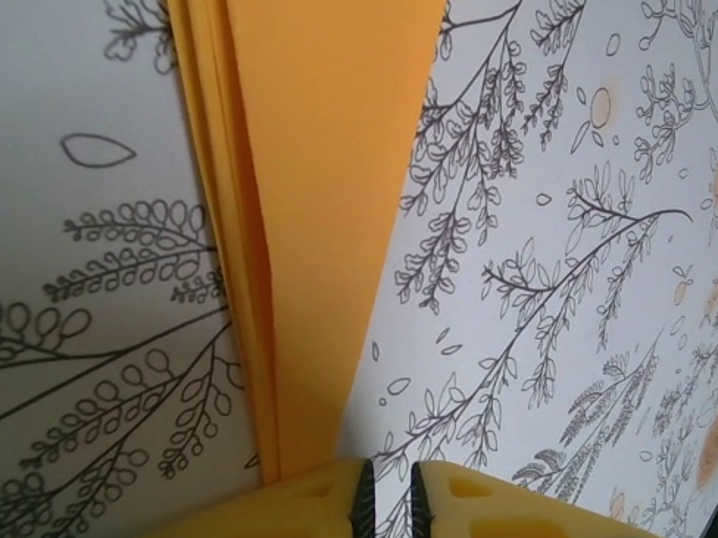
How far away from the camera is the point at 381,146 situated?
0.272ft

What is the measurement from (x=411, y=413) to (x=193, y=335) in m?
0.05

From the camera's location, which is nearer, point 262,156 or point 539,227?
point 262,156

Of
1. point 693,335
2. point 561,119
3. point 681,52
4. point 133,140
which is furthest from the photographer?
point 693,335

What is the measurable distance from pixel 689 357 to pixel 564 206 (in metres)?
0.12

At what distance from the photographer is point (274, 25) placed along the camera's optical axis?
6.8 centimetres

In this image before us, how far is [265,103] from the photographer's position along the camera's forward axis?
0.07 meters

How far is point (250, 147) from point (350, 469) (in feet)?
0.16

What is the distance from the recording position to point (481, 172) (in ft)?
0.34

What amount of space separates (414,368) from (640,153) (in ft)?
0.29

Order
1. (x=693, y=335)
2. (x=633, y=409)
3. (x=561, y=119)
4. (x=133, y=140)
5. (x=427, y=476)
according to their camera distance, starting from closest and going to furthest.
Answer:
(x=133, y=140), (x=427, y=476), (x=561, y=119), (x=633, y=409), (x=693, y=335)

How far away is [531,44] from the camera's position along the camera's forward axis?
0.10m

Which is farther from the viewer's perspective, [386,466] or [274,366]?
[386,466]

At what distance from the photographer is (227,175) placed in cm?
6.8

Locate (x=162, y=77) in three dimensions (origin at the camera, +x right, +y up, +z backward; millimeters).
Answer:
(-21, 21, -62)

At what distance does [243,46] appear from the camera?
0.07 m

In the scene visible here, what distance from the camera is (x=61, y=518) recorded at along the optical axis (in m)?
0.06

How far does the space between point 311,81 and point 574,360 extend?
103 mm

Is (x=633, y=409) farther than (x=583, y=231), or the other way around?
(x=633, y=409)

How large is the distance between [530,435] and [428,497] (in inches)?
2.66

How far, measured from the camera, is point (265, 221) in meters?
0.07

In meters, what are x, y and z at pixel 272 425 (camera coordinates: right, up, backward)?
(-0.012, -0.022, -0.081)

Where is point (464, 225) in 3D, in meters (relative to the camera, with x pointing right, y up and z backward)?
(0.019, 0.008, -0.101)
